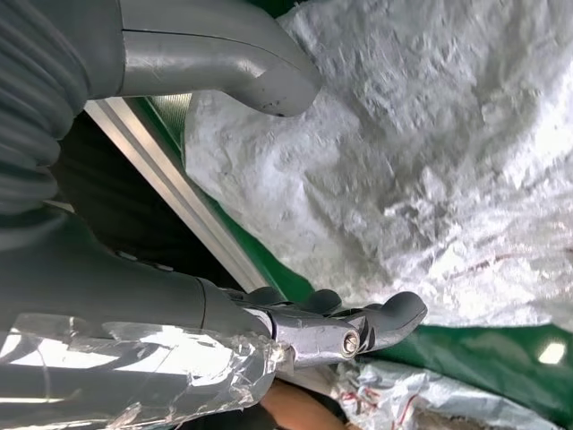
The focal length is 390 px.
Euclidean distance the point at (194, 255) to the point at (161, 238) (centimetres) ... 9.1
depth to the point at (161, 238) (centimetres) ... 91.6
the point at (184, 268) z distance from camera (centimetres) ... 90.2
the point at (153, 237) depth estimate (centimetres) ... 92.0
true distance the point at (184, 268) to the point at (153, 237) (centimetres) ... 10.4
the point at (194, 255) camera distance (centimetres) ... 89.6
